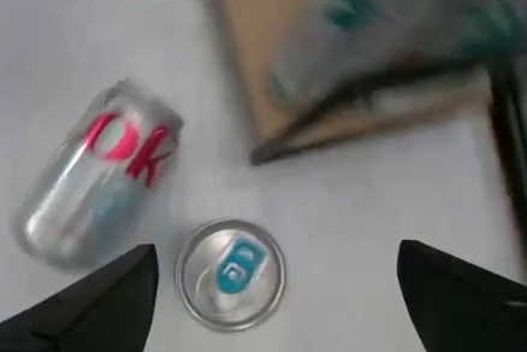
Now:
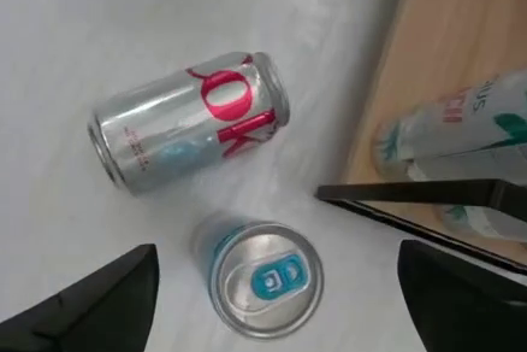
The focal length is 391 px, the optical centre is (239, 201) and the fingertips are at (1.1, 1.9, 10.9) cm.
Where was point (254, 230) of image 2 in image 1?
[195, 239]
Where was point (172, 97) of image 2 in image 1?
[69, 170]
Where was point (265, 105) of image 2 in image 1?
[150, 124]
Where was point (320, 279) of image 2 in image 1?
[276, 246]
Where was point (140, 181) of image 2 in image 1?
[91, 251]
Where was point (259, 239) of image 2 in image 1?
[207, 242]
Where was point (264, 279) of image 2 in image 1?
[227, 275]
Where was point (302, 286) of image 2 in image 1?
[265, 258]
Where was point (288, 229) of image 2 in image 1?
[223, 221]
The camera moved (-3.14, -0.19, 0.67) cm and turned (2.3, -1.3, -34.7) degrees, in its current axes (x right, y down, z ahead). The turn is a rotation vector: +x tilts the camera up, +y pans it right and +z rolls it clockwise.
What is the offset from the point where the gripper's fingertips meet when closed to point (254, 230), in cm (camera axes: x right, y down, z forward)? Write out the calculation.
Match in image 1: (195, 239)
Lens distortion: small
Without the rotation = (195, 239) rotated by (-2.3, 1.3, 34.7) degrees = (185, 225)
Shift in x = 185 - 254 = -69 px
Pixels from centre = 185 - 239 = -54 px
Depth = (focal length × move right - pixels from centre × move ahead) / shift = (391 × (-3.14) - (-54) × 0.67) / (-69) = (-1227.74 - (-36.18)) / (-69) = -1191.56 / (-69) = 17.3 cm
Right of the camera = (x - centre x) × depth / focal length = (254 - 239) × 17.3 / 391 = 0.7 cm
Down from the camera = (y - centre y) × depth / focal length = (230 - 201) × 17.3 / 391 = 1.3 cm
From the fingertips = (right, down, depth) - fingertips = (0.7, 1.3, 17.3) - (1.1, 1.9, 10.9) = (-0.4, -0.6, 6.4) cm
If I closed now, would that point be between the fingertips? no
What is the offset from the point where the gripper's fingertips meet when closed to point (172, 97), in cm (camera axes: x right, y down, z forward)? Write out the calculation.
Match in image 1: (69, 170)
Lens distortion: small
Without the rotation = (69, 170) rotated by (-2.3, 1.3, 34.7) degrees = (122, 98)
Shift in x = 122 - 172 = -50 px
Pixels from centre = 122 - 239 = -117 px
Depth = (focal length × move right - pixels from centre × move ahead) / shift = (391 × (-3.14) - (-117) × 0.67) / (-50) = (-1227.74 - (-78.39)) / (-50) = -1149.35 / (-50) = 23.0 cm
Right of the camera = (x - centre x) × depth / focal length = (172 - 239) × 23.0 / 391 = -3.9 cm
Down from the camera = (y - centre y) × depth / focal length = (97 - 201) × 23.0 / 391 = -6.1 cm
From the fingertips = (right, down, depth) - fingertips = (-3.9, -6.1, 23.0) - (1.1, 1.9, 10.9) = (-5.0, -8.0, 12.1) cm
If I closed now, would that point be between the fingertips? no
